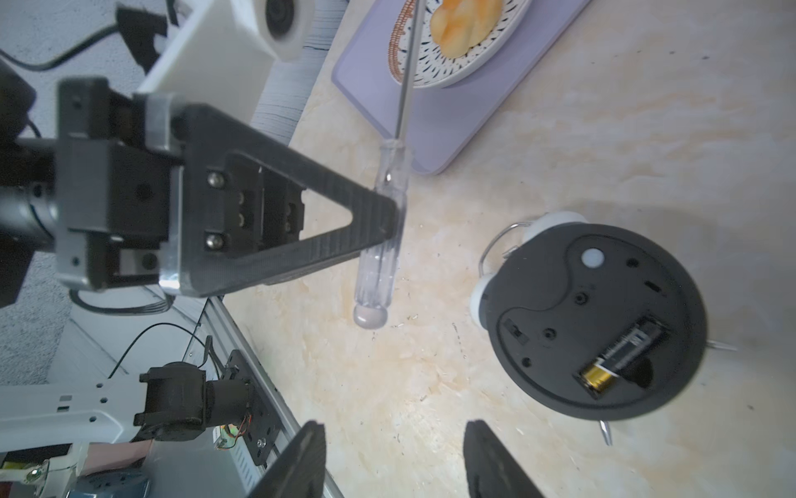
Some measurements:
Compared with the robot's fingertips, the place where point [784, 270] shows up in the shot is higher.
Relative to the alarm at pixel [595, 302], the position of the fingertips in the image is lower.
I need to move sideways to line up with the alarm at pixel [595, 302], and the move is 0.122 m to the right.
